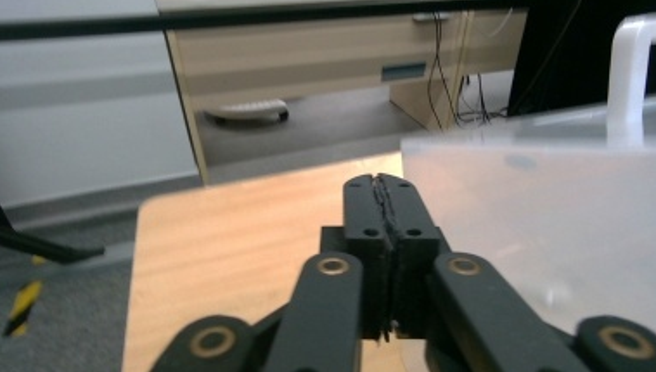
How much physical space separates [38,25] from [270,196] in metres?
0.77

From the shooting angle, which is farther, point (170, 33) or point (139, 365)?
point (170, 33)

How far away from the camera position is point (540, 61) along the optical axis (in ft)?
4.57

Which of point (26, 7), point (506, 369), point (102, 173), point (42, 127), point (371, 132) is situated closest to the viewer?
point (506, 369)

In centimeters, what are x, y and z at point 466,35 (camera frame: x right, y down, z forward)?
(59.5, -64.7, 159.1)

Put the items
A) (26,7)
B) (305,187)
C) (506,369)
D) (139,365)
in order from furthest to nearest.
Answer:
(26,7) > (305,187) > (139,365) > (506,369)

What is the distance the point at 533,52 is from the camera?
1418mm

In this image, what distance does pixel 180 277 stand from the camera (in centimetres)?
38.6

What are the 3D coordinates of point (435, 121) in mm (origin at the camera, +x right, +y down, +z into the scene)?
(530, -316, 1839)

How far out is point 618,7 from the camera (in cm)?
109.5

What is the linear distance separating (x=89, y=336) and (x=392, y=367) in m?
0.98

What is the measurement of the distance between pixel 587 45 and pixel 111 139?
1650mm

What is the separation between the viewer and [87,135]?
129.1 cm

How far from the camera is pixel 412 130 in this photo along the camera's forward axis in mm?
1931

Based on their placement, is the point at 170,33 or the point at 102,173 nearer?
the point at 170,33

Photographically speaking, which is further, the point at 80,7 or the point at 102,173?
the point at 102,173

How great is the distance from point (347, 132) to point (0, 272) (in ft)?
4.72

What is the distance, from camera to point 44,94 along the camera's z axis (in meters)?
1.18

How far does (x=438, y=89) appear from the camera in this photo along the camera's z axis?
68.33 inches

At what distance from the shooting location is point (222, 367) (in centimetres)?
5.2

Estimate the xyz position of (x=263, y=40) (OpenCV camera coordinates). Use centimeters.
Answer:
(-22.9, -52.2, 135.0)

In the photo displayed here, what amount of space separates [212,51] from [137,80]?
26.4 centimetres

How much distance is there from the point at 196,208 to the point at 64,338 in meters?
0.80
